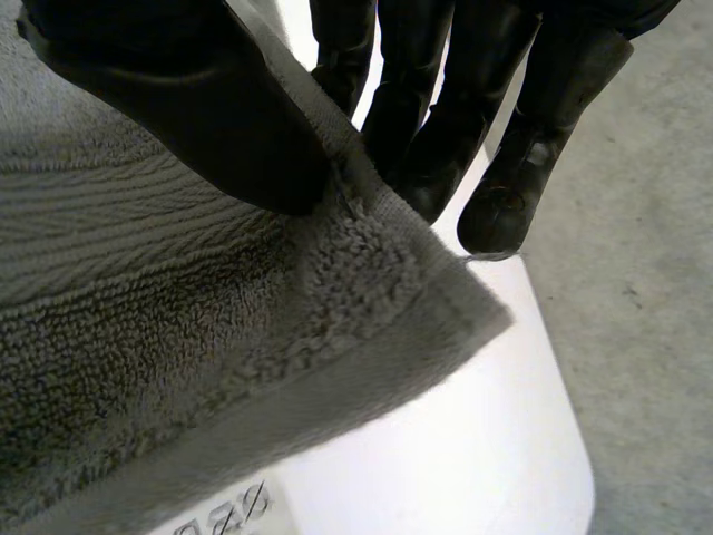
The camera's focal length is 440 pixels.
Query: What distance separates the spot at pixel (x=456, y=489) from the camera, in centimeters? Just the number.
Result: 31.2
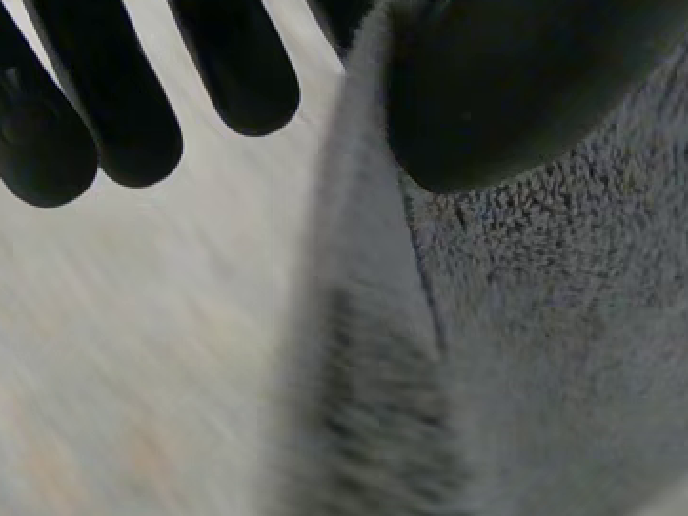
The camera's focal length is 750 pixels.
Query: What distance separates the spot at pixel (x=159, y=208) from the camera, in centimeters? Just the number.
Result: 53.8
